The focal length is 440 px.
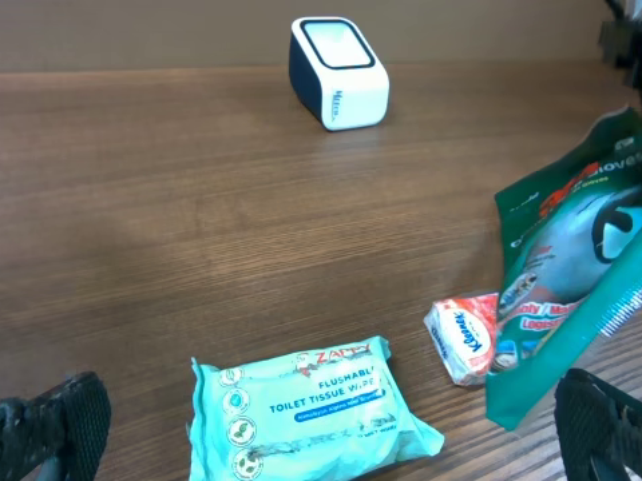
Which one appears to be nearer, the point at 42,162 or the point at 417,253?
the point at 417,253

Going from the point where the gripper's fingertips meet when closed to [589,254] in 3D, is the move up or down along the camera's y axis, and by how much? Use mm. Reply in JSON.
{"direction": "up", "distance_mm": 26}

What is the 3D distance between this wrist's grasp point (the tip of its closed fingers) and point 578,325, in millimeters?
146

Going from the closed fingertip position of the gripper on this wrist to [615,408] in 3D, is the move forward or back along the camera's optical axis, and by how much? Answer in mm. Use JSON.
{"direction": "back", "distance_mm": 20}

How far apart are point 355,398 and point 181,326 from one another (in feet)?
0.415

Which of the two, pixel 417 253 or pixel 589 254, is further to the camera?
pixel 417 253

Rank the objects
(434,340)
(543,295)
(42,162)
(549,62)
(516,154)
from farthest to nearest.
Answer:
1. (549,62)
2. (516,154)
3. (42,162)
4. (434,340)
5. (543,295)

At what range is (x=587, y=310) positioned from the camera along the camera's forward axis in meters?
0.186

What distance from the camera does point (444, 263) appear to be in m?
0.359

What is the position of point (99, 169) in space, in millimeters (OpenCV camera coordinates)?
(-202, -65, 400)

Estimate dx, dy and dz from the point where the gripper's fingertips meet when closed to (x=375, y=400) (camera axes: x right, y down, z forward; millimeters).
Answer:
(27, 50, 132)

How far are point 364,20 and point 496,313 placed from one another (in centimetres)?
50.5

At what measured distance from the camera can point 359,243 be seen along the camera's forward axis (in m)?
0.365

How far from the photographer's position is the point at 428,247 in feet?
1.220

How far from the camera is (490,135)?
1.777 ft

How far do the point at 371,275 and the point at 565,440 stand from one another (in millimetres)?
251

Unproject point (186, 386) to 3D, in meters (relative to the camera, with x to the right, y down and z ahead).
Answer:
(-0.079, 0.086, 0.256)

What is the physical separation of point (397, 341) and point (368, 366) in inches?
2.56

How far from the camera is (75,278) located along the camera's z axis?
0.306m

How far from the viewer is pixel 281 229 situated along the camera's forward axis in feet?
1.208

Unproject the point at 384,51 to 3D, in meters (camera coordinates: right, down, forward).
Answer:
(0.100, -0.296, 0.673)

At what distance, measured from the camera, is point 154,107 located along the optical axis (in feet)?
1.623

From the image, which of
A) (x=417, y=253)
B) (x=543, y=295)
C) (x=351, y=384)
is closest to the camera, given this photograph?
(x=351, y=384)

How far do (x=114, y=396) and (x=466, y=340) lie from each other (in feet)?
0.693

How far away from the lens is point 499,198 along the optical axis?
41.1cm

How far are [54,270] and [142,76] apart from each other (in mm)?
330

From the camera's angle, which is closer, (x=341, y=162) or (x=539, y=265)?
(x=539, y=265)
